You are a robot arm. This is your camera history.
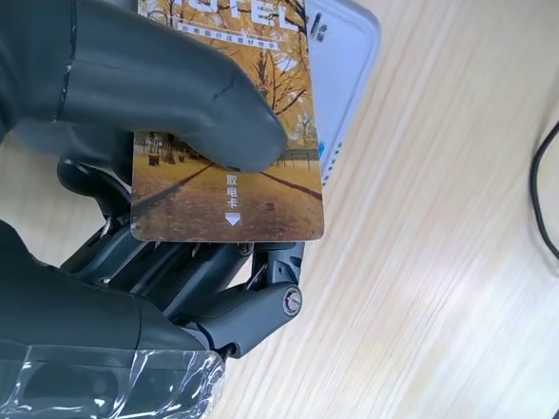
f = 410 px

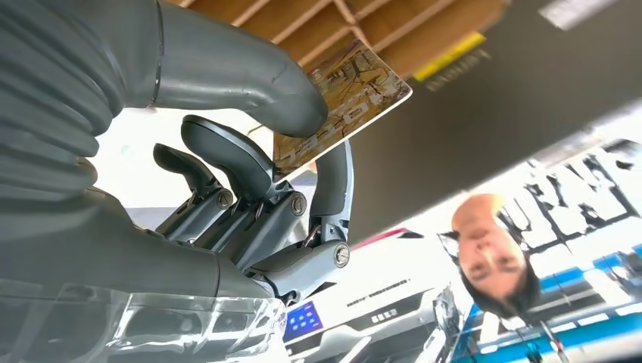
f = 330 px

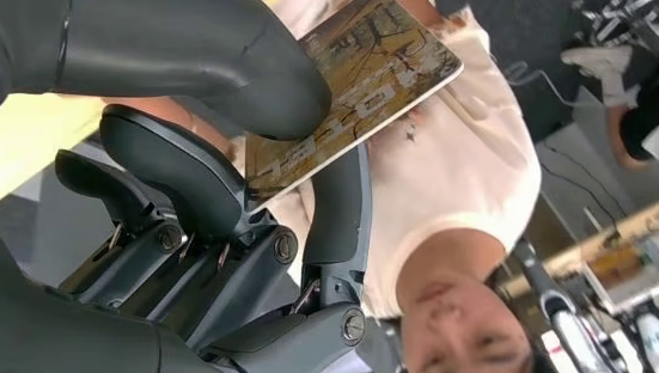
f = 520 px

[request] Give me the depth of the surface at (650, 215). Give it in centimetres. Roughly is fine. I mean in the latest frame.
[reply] That's 229 centimeters.
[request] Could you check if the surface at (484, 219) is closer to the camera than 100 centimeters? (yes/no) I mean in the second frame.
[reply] yes
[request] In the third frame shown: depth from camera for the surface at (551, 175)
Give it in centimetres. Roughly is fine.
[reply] 264 centimeters, roughly.
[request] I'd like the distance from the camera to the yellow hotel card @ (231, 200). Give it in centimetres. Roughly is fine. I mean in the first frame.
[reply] Approximately 12 centimeters.
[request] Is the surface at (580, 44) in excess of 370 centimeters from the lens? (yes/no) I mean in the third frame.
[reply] no
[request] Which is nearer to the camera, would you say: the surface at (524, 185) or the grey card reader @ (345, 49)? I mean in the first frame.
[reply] Going with the grey card reader @ (345, 49).
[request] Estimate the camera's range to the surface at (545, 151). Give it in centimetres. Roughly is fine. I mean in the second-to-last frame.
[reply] Maybe 24 centimeters.
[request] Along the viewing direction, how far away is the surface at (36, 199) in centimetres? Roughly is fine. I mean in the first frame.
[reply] Roughly 16 centimeters from the viewpoint.
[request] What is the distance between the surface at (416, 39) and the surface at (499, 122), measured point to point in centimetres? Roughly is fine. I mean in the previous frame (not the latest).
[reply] Around 10 centimeters, point to point.
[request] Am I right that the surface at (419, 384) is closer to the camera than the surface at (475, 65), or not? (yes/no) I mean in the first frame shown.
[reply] no
